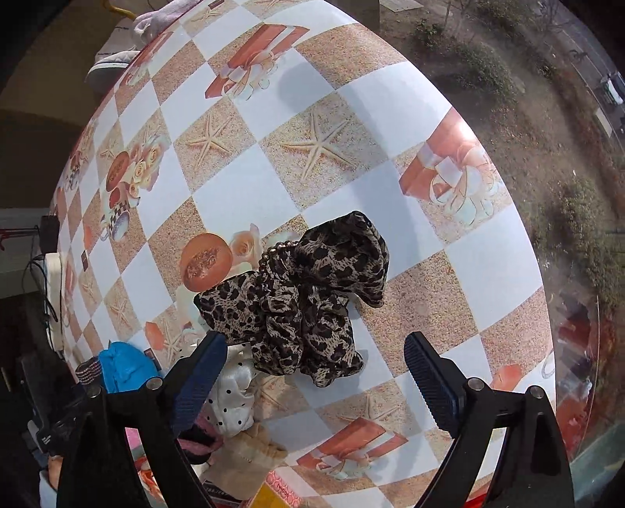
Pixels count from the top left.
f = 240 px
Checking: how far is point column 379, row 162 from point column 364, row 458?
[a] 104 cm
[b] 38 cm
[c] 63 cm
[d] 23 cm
d
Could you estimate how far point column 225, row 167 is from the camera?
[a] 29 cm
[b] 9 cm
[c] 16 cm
c
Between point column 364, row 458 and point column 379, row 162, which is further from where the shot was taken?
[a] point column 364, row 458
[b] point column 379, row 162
a
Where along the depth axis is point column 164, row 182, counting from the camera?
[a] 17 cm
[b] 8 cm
a
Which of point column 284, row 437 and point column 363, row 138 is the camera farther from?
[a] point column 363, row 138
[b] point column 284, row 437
b
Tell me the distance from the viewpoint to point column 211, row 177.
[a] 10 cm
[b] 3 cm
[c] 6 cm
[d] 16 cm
d
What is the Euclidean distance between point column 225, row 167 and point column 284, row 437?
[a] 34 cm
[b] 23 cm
b
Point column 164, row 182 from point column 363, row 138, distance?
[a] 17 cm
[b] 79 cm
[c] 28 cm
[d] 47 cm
a
